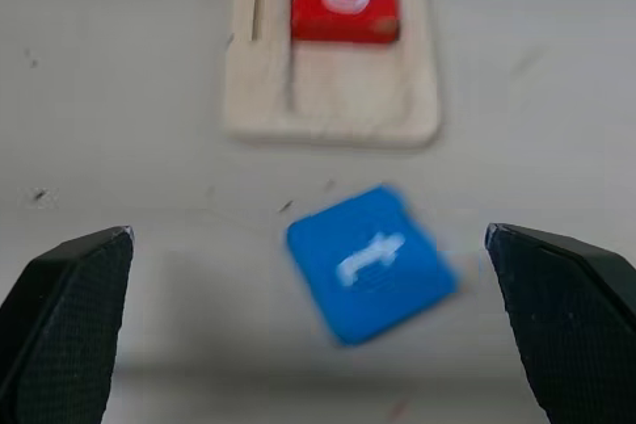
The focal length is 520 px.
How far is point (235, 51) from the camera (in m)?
0.155
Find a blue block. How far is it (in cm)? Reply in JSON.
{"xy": [371, 267], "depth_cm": 12.1}
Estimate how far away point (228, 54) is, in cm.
15.5
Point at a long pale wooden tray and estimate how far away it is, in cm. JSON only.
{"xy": [304, 92], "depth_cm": 14.8}
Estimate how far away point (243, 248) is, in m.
0.127
